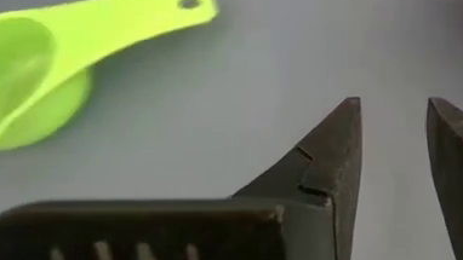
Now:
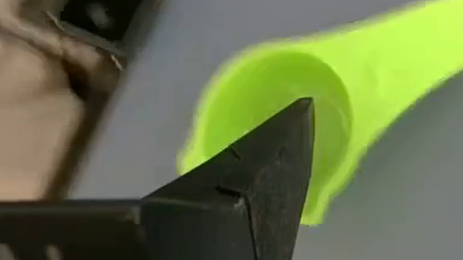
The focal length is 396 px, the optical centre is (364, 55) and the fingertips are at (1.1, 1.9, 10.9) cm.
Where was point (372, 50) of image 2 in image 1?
[87, 18]
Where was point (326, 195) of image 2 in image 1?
[7, 121]
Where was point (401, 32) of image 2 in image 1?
[117, 7]
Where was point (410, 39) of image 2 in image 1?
[121, 12]
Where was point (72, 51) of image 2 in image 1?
out of view
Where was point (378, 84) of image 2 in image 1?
[83, 41]
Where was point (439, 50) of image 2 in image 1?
[142, 21]
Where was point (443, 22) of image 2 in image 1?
[155, 3]
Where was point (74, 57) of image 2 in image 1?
out of view
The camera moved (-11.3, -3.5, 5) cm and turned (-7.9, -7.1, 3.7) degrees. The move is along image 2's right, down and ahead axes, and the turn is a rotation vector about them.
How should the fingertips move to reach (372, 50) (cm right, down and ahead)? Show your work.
Same point in image 1: (87, 18)
Lens distortion: small
Corrected for the turn = (87, 18) rotated by (7.9, 7.1, -3.7) degrees = (147, -18)
Parallax in x = 147 - 372 = -225 px
Pixels from centre = 147 - 364 = -217 px
Depth = (focal length * move right - pixels from centre * move ahead) / parallax = (396 * (-11.3) - (-217) * 5) / (-225) = (-4474.8 - (-1085)) / (-225) = -3389.8 / (-225) = 15.1 cm
Right of the camera = (x - centre x) * depth / focal length = (372 - 364) * 15.1 / 396 = 0.3 cm
Down from the camera = (y - centre y) * depth / focal length = (50 - 55) * 15.1 / 396 = -0.2 cm
From the fingertips = (right, down, depth) - fingertips = (0.3, -0.2, 15.1) - (1.1, 1.9, 10.9) = (-0.8, -2.1, 4.2) cm
If I closed now, would that point be between the fingertips? no
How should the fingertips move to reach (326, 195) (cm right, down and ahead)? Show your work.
Same point in image 1: (7, 121)
Lens distortion: small
Corrected for the turn = (7, 121) rotated by (7.9, 7.1, -3.7) degrees = (95, 81)
Parallax in x = 95 - 326 = -231 px
Pixels from centre = 95 - 364 = -269 px
Depth = (focal length * move right - pixels from centre * move ahead) / parallax = (396 * (-11.3) - (-269) * 5) / (-231) = (-4474.8 - (-1345)) / (-231) = -3129.8 / (-231) = 13.5 cm
Right of the camera = (x - centre x) * depth / focal length = (326 - 364) * 13.5 / 396 = -1.3 cm
Down from the camera = (y - centre y) * depth / focal length = (195 - 55) * 13.5 / 396 = 4.8 cm
From the fingertips = (right, down, depth) - fingertips = (-1.3, 4.8, 13.5) - (1.1, 1.9, 10.9) = (-2.4, 2.9, 2.6) cm
If I closed now, would that point be between the fingertips? no
